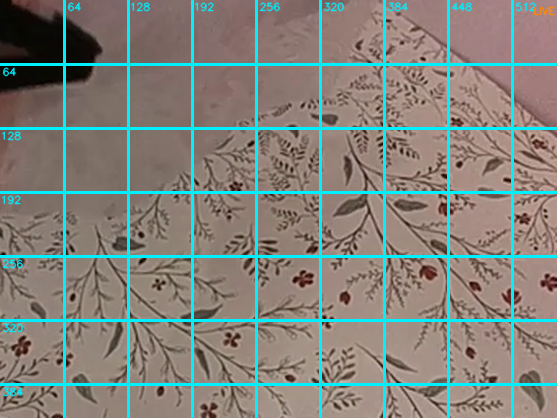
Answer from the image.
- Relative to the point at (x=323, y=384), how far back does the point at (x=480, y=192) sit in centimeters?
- It's 11.3cm farther away.
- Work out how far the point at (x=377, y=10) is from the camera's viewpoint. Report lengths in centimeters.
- Its depth is about 75.8cm.
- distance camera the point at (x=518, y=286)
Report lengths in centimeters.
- Looks like 43.8cm.
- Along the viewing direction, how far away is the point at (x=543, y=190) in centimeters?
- Around 50.5cm.
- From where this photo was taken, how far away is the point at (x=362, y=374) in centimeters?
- About 40.1cm from the camera.
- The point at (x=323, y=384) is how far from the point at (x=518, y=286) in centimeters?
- It comes to 18.4cm.
